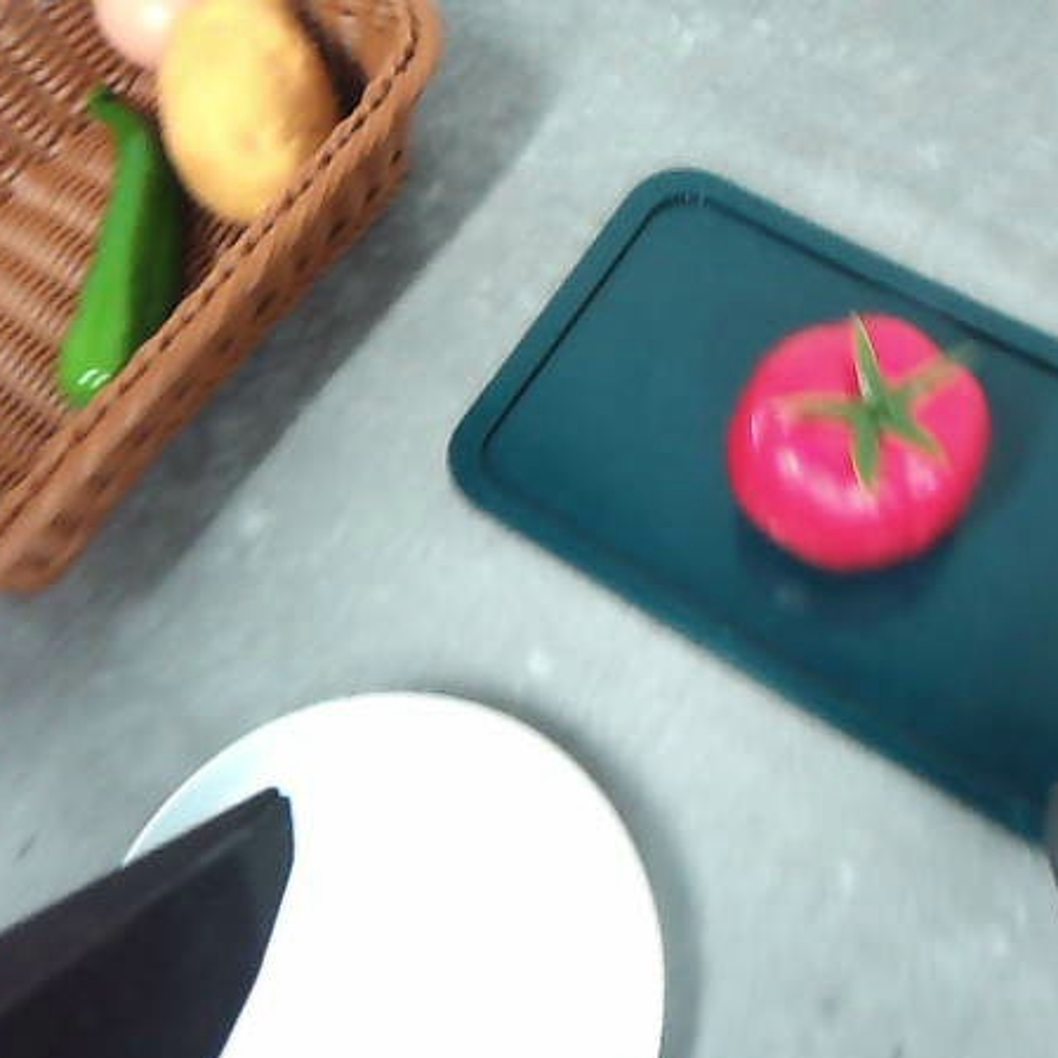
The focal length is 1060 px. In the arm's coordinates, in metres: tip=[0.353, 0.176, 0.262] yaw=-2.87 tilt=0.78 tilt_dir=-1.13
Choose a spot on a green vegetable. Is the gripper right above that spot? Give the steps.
Green vegetable: pixel (123, 262)
Where the gripper would land: (782, 939)
Error right in the picture: about -0.230 m
Error up in the picture: about 0.229 m
Picture right, in the arm's axes = (cos(yaw), sin(yaw)) = (cos(-2.87), sin(-2.87)) = (-0.963, -0.268)
Picture up, in the arm's axes = (-sin(yaw), cos(yaw)) = (0.268, -0.963)
Move = error right * picture right + error up * picture up = -0.230 * (-0.963, -0.268) + 0.229 * (0.268, -0.963) = (0.283, -0.159) m
New position = tip + move = (0.353, 0.176) + (0.283, -0.159) = (0.636, 0.017) m
Distance to move = sqrt(0.283^2 + (-0.159)^2) = 0.325 m
Lined up (within 0.02 m)? 0.325 >= 0.02, so no
